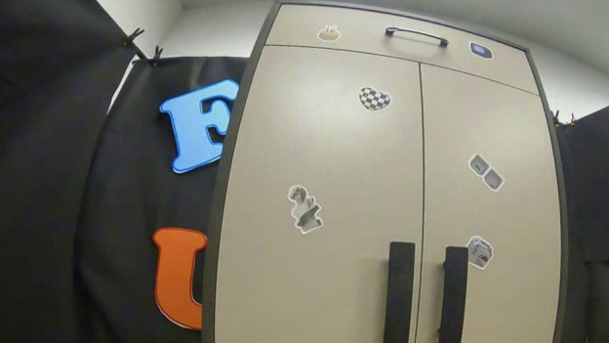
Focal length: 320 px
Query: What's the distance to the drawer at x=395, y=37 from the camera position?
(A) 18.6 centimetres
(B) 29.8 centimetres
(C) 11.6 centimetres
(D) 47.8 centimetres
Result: D
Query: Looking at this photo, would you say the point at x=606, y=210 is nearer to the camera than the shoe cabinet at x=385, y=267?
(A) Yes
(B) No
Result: B
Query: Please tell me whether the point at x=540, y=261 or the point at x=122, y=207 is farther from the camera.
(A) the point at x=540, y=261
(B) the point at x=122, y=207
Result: B
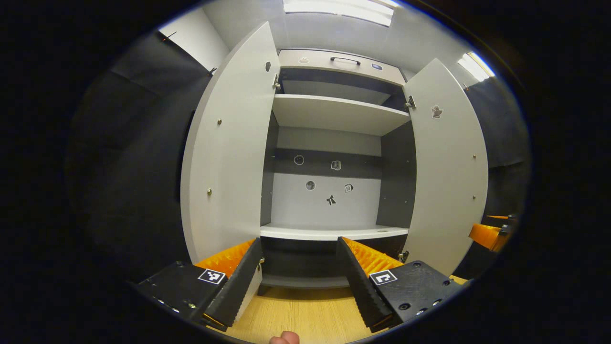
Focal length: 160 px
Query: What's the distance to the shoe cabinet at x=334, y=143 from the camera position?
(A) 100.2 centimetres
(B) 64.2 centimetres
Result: B
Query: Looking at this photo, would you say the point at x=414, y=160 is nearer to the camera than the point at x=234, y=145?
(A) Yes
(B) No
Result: B
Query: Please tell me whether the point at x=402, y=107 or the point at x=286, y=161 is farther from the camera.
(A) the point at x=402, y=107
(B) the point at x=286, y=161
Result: B
